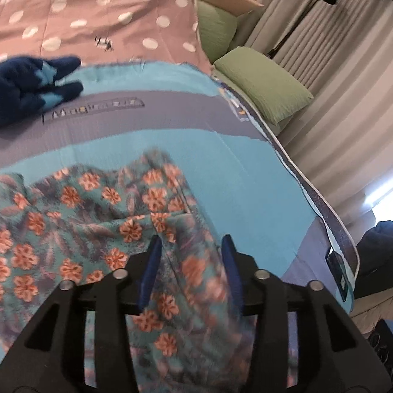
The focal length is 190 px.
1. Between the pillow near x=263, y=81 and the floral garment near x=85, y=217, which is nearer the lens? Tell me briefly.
The floral garment sits closer.
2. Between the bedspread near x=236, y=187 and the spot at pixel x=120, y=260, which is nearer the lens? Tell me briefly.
The spot at pixel x=120, y=260 sits closer.
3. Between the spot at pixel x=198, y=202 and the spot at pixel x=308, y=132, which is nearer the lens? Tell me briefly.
The spot at pixel x=198, y=202 sits closer.
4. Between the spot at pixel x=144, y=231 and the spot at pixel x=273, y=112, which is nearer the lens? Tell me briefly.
The spot at pixel x=144, y=231 sits closer.
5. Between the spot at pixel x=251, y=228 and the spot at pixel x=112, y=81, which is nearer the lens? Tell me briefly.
The spot at pixel x=251, y=228 sits closer.
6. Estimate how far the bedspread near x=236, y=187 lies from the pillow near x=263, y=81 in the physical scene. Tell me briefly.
Close to 0.777 meters.
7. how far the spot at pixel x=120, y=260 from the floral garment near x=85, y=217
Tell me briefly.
Straight line: 0.047 meters.
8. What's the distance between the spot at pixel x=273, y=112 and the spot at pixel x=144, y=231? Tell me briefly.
Roughly 0.800 meters in a straight line.
